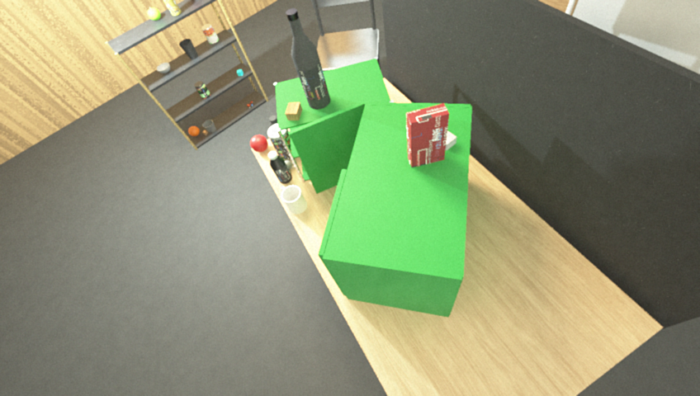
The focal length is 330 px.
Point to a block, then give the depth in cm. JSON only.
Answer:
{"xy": [294, 111], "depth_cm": 105.7}

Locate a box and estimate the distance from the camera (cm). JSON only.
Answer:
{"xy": [427, 134], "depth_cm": 75.7}

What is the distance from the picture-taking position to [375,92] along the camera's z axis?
1086 mm

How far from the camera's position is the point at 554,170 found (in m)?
0.951

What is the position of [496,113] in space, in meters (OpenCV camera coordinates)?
(0.460, -0.266, 1.042)

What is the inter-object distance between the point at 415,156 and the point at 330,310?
1261 mm

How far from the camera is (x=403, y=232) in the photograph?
75.8 centimetres

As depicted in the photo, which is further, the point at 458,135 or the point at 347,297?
the point at 347,297

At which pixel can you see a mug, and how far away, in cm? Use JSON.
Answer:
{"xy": [290, 195], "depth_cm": 124.1}

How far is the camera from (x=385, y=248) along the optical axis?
2.442 ft

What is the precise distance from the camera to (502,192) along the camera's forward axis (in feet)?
3.739

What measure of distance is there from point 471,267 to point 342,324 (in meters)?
0.969

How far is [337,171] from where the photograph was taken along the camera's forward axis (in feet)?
3.951

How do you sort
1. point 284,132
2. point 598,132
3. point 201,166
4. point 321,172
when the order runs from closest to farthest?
1. point 598,132
2. point 321,172
3. point 284,132
4. point 201,166

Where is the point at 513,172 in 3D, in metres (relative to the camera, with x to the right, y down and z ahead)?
(0.551, -0.087, 1.117)

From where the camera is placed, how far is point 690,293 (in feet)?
2.533

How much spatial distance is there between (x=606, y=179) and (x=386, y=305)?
26.03 inches

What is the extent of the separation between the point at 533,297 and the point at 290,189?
847 mm

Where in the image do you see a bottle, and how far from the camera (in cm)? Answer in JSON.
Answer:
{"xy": [280, 167], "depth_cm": 123.7}

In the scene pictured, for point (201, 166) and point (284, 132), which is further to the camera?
point (201, 166)

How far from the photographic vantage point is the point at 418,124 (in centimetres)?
72.6
